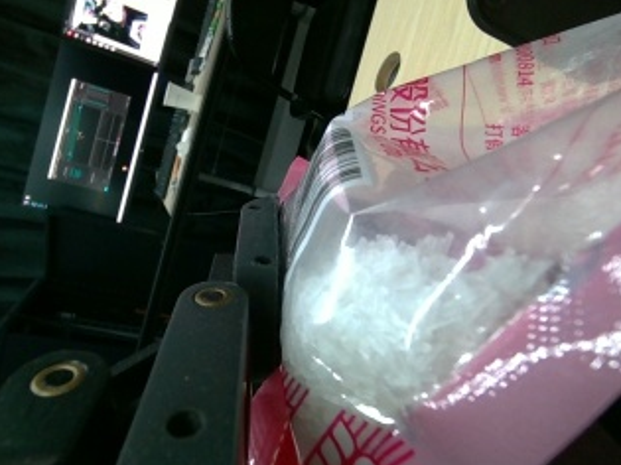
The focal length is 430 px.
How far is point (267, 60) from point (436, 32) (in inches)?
28.75

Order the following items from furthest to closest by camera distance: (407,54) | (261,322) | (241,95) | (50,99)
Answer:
(241,95)
(50,99)
(407,54)
(261,322)

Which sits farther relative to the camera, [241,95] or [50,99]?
[241,95]

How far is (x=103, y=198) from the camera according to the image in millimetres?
1520

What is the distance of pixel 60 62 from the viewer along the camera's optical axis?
1.419 metres

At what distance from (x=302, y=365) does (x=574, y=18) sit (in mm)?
161

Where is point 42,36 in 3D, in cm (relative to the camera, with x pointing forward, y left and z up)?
(165.1, 109.0, 80.0)

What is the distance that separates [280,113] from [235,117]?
0.195 meters

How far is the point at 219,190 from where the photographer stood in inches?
69.51

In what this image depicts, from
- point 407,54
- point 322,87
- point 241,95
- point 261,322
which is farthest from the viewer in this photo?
point 241,95

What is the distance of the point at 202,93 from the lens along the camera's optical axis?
3.867ft

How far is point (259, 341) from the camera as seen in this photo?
8.4 centimetres

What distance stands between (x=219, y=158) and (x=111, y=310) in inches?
30.65

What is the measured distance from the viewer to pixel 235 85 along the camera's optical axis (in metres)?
1.736

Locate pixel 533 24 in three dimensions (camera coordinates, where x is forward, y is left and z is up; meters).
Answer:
(0.158, -0.080, 0.075)

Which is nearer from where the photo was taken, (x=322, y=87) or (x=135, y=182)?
(x=322, y=87)

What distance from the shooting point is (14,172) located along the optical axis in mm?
1719

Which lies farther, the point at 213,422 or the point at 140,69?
the point at 140,69

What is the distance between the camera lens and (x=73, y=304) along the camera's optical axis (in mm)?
1691

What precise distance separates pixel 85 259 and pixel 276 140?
0.890m

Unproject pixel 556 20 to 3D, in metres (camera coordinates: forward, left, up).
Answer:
(0.158, -0.088, 0.076)

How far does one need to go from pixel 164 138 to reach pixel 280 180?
1.578ft

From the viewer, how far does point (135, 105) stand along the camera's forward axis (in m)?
1.508
